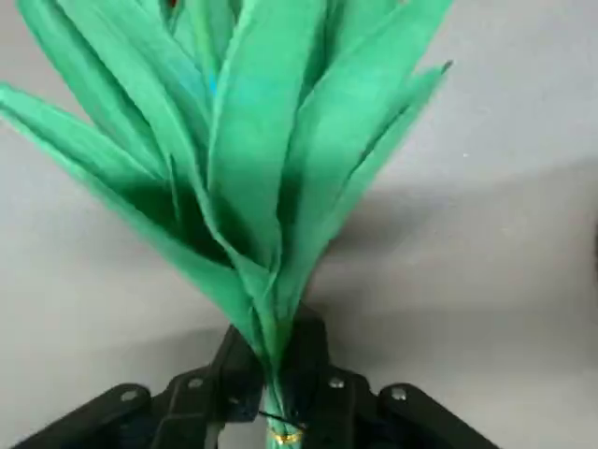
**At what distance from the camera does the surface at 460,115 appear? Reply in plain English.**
About 15.4 centimetres from the camera.

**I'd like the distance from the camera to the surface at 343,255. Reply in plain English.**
16.4 centimetres.

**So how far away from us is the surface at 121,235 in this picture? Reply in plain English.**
Maybe 16.5 centimetres.

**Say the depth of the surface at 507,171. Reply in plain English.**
The camera is 15.7 centimetres from the surface at 507,171.

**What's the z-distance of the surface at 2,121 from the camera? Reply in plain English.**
15.8 centimetres.

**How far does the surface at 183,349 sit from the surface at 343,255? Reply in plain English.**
approx 8.8 centimetres

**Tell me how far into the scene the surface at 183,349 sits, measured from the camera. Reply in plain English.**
17.2 centimetres, roughly.

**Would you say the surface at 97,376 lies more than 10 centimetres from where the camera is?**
Yes

